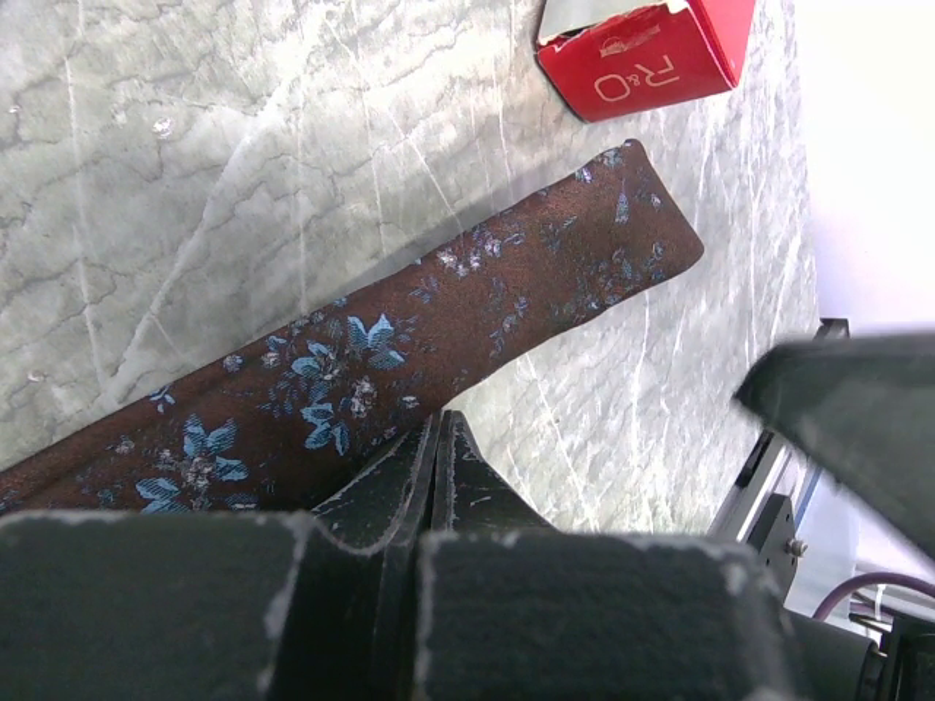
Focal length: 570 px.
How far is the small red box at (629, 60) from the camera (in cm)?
16.6
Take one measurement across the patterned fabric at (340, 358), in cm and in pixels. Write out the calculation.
Physical span ~ 3.1 cm
Endpoints: (315, 311), (384, 440)
Span in the image = sqrt((384 - 315)**2 + (440 - 311)**2) = 146 px
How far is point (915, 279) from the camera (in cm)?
42.3
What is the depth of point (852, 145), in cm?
40.0
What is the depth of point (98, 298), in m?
0.098
